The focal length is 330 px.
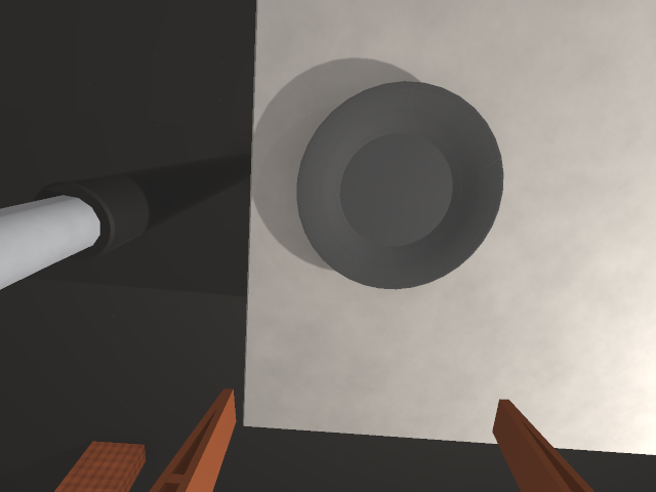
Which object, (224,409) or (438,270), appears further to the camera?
(438,270)

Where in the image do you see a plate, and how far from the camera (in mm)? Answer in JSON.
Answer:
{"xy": [400, 185], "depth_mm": 373}

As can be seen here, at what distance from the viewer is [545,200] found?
384 mm

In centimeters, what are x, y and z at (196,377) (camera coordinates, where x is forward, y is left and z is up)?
(140.1, 55.8, -55.8)

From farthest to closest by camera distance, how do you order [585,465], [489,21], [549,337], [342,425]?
[585,465]
[342,425]
[549,337]
[489,21]

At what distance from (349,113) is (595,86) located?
262 millimetres

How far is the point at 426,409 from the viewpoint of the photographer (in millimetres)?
476

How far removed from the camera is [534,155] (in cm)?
36.9

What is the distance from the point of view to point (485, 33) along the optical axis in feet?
1.088

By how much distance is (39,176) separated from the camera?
1139 millimetres

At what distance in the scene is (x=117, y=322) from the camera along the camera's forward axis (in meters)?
1.316

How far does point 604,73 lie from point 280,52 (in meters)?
0.336

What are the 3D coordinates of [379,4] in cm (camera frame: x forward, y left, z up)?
(32.3, -5.1, 23.6)

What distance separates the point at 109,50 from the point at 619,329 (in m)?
1.411

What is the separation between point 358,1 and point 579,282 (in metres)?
0.415

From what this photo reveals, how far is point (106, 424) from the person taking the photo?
1.472 metres

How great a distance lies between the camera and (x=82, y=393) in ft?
4.652

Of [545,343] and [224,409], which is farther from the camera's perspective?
[545,343]
